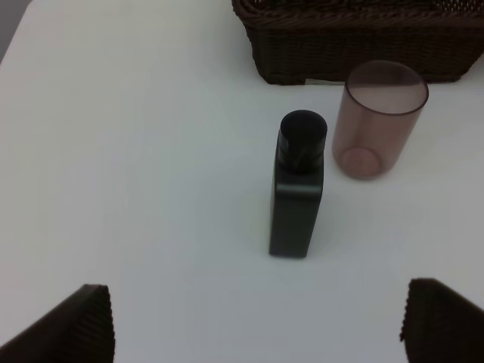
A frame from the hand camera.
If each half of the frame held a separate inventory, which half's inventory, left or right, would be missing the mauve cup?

left

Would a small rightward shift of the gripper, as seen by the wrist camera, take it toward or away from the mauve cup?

toward

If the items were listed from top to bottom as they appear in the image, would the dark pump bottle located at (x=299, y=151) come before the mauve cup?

no

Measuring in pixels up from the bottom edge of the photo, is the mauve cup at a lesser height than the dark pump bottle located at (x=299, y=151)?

no

